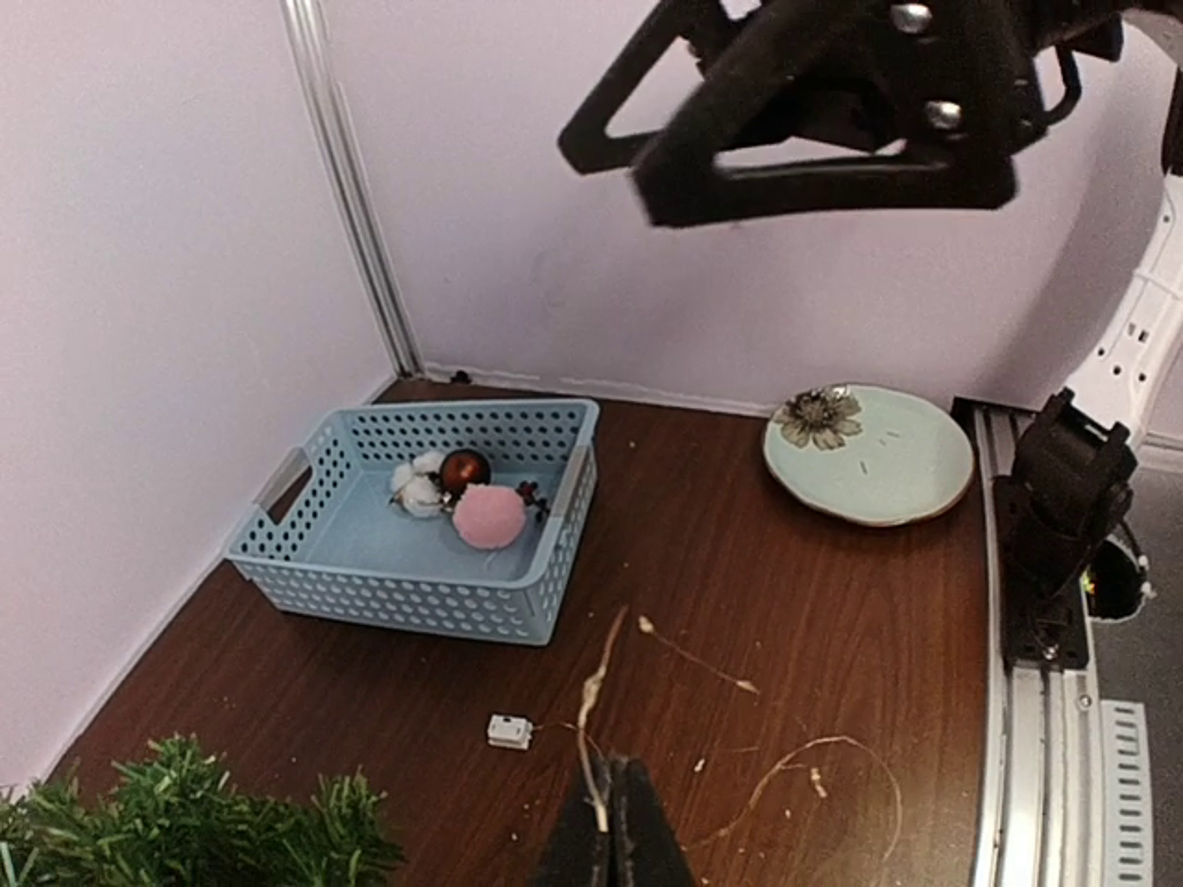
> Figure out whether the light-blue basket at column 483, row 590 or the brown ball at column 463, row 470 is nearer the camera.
light-blue basket
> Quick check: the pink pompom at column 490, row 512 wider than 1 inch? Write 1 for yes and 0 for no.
1
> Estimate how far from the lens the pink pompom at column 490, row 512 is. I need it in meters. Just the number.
0.511
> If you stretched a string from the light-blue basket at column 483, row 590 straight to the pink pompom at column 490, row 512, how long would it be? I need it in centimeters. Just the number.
12.0
